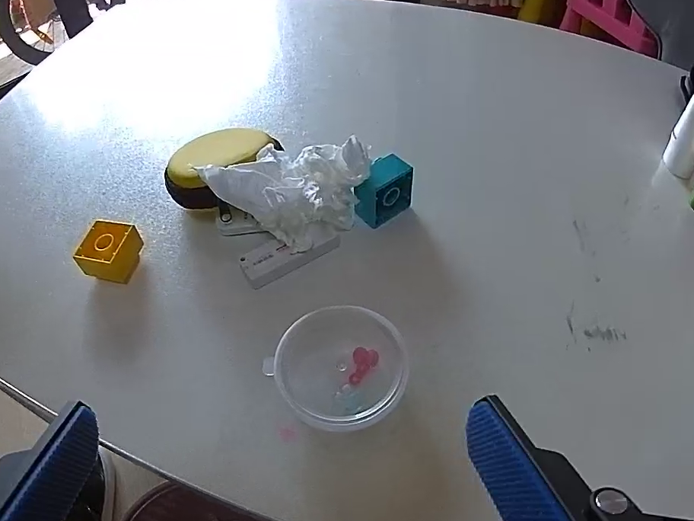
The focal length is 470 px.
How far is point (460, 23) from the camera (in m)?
0.434
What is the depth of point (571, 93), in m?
0.340
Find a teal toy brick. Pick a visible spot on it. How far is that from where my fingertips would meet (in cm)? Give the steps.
Where the fingertips would meet: pixel (283, 406), depth ≈ 12.9 cm
Teal toy brick: pixel (383, 193), depth ≈ 26.3 cm
Forward = object depth − fingertip depth = 26.3 − 12.9 = 13.4 cm
Right of the fingertips ≈ 5.8 cm
Down from the fingertips ≈ -8.4 cm
Total distance = √(forward² + right² + down²) = √(13.4² + 5.8² + (-8.4)²) = 16.8 cm
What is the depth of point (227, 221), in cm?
28.2
